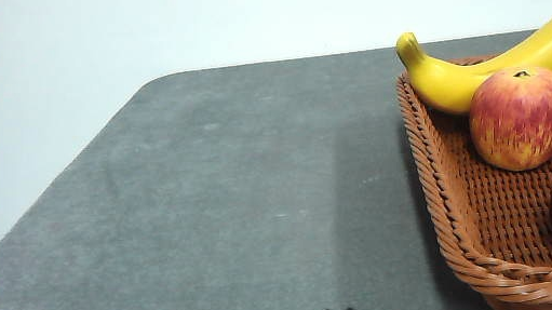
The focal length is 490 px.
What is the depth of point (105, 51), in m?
0.69
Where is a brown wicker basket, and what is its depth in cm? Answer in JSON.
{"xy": [488, 211], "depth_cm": 33.1}
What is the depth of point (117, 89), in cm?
71.9
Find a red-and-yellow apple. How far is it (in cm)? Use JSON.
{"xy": [520, 107], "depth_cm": 33.2}
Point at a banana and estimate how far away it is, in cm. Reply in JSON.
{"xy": [445, 85], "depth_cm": 38.2}
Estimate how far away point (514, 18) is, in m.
0.68
